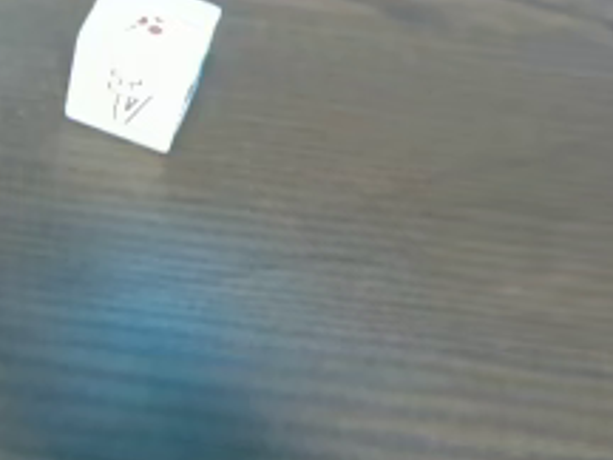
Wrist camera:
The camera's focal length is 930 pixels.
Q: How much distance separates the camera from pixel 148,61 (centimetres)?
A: 23.3 centimetres.
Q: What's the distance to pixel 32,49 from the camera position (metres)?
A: 0.261 metres.
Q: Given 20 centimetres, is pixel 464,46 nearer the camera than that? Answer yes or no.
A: No.
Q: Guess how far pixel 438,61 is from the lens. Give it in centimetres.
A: 31.1 centimetres.
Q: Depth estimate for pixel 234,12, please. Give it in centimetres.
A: 29.6 centimetres.
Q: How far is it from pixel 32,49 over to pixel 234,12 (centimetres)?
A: 6.7 centimetres.
